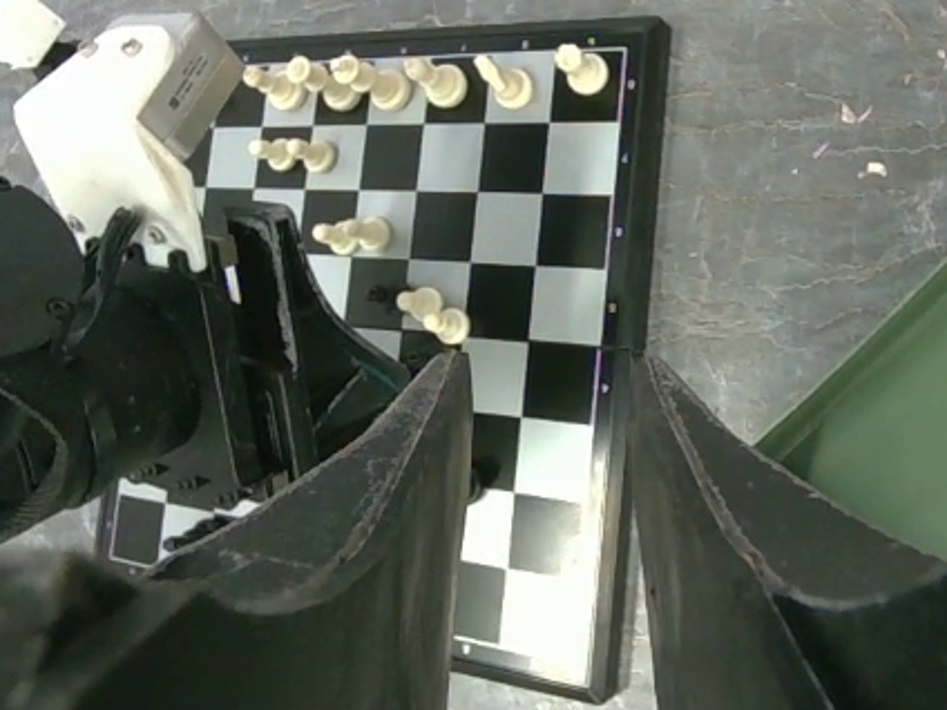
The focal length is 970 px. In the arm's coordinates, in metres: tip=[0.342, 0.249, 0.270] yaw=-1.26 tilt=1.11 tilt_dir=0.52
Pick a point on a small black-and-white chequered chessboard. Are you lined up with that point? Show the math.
Small black-and-white chequered chessboard: at (508, 190)
Where the gripper would land, going straight down: (790, 416)
Offset right in the picture ≈ -0.120 m
Offset up in the picture ≈ 0.101 m
Picture right, in the arm's axes = (cos(yaw), sin(yaw)) = (cos(-1.26), sin(-1.26)) = (0.306, -0.952)
Picture up, in the arm's axes = (-sin(yaw), cos(yaw)) = (0.952, 0.306)
Move = offset right × picture right + offset up × picture up = -0.120 × (0.306, -0.952) + 0.101 × (0.952, 0.306) = (0.059, 0.145) m
Goal = tip + move = (0.342, 0.249) + (0.059, 0.145) = (0.401, 0.394) m
Distance to move = √(0.059² + 0.145²) = 0.157 m
Lined up (within 0.02 m)? 0.157 ≥ 0.02, so no
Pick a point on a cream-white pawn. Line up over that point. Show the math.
Cream-white pawn: at (443, 79)
Where the gripper would land, going straight down: (790, 416)
Offset right in the picture ≈ -0.147 m
Offset up in the picture ≈ 0.153 m
Picture right, in the arm's axes = (cos(yaw), sin(yaw)) = (cos(-1.26), sin(-1.26)) = (0.306, -0.952)
Picture up, in the arm's axes = (-sin(yaw), cos(yaw)) = (0.952, 0.306)
Move = offset right × picture right + offset up × picture up = -0.147 × (0.306, -0.952) + 0.153 × (0.952, 0.306) = (0.101, 0.187) m
Goal = tip + move = (0.342, 0.249) + (0.101, 0.187) = (0.443, 0.436) m
Distance to move = √(0.101² + 0.187²) = 0.213 m
Lined up already (within 0.02 m)? 0.213 ≥ 0.02, so no
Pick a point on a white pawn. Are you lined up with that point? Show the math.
White pawn: at (588, 72)
Where the gripper would land, going straight down: (790, 416)
Offset right in the picture ≈ -0.077 m
Offset up in the picture ≈ 0.146 m
Picture right, in the arm's axes = (cos(yaw), sin(yaw)) = (cos(-1.26), sin(-1.26)) = (0.306, -0.952)
Picture up, in the arm's axes = (-sin(yaw), cos(yaw)) = (0.952, 0.306)
Move = offset right × picture right + offset up × picture up = -0.077 × (0.306, -0.952) + 0.146 × (0.952, 0.306) = (0.115, 0.118) m
Goal = tip + move = (0.342, 0.249) + (0.115, 0.118) = (0.457, 0.367) m
Distance to move = √(0.115² + 0.118²) = 0.165 m
Lined up (within 0.02 m)? 0.165 ≥ 0.02, so no
